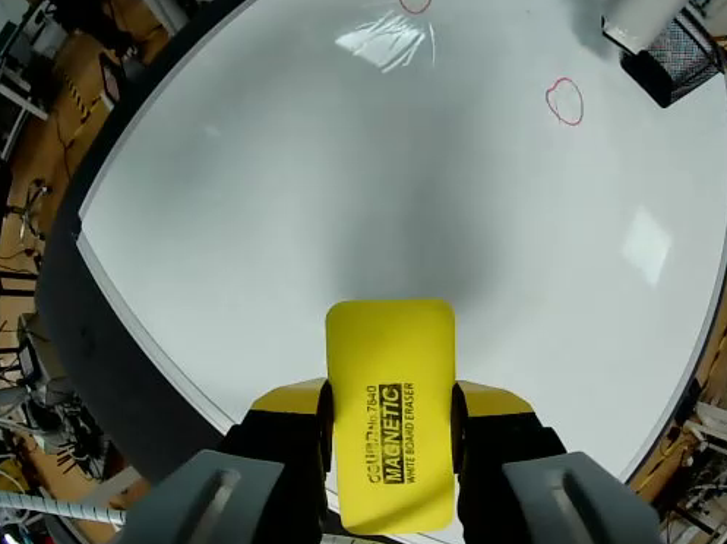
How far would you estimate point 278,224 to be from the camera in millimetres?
194

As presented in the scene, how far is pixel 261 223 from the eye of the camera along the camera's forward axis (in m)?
0.195

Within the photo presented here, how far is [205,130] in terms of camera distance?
20.3cm

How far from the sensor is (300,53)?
0.199m

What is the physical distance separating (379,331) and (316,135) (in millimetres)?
149

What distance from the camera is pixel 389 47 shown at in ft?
0.634

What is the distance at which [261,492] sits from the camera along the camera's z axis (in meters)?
0.049

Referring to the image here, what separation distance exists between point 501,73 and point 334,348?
227 mm

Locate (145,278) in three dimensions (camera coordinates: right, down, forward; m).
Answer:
(-0.175, 0.008, 0.203)

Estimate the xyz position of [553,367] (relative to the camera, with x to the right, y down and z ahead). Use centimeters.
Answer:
(12.8, 6.8, 17.5)

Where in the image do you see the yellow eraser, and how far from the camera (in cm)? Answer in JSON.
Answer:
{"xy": [388, 408], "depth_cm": 9.9}

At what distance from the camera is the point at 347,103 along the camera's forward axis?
0.635 feet

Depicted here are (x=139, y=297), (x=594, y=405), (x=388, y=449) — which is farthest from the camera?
(x=139, y=297)

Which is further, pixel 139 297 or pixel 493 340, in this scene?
pixel 139 297

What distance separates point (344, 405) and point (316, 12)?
296 millimetres

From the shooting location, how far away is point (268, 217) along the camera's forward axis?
195 mm

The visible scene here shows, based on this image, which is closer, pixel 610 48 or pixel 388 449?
pixel 388 449

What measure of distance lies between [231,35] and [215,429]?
1.106 feet
